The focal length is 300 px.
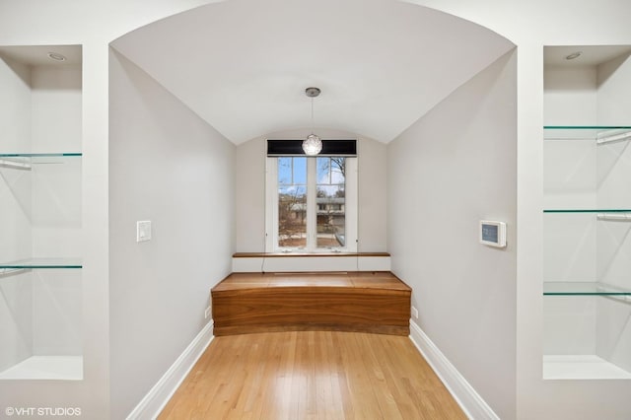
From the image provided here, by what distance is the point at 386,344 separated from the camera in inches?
114

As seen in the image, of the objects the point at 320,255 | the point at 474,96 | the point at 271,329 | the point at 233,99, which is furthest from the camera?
the point at 320,255

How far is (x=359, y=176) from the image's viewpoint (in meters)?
4.02

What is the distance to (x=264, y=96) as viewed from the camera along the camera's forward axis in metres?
2.62

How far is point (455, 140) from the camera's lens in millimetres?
2143

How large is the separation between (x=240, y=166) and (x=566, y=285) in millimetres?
3509

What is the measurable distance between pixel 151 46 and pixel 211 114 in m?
1.15

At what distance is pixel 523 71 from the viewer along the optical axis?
151cm

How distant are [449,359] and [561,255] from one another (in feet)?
3.58

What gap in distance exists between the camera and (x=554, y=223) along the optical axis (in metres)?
1.65

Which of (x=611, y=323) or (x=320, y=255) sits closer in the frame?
(x=611, y=323)

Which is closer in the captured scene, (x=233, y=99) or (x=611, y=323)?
(x=611, y=323)

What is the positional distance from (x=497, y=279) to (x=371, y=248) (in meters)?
2.37

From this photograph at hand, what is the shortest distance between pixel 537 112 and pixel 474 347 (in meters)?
1.40

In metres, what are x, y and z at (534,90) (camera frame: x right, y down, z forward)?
(1.10, -0.60, 1.51)

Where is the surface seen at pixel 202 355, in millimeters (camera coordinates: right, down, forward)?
(-1008, 1298, 2689)

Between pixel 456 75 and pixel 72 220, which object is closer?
pixel 72 220

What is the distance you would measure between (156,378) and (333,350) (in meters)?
1.48

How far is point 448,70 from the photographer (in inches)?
76.4

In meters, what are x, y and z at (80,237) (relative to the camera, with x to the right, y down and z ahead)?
(-1.31, 0.15, 1.68)

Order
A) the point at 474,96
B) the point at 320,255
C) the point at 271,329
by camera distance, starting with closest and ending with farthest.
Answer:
the point at 474,96, the point at 271,329, the point at 320,255

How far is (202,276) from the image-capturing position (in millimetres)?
2803

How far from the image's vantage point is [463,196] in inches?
80.1
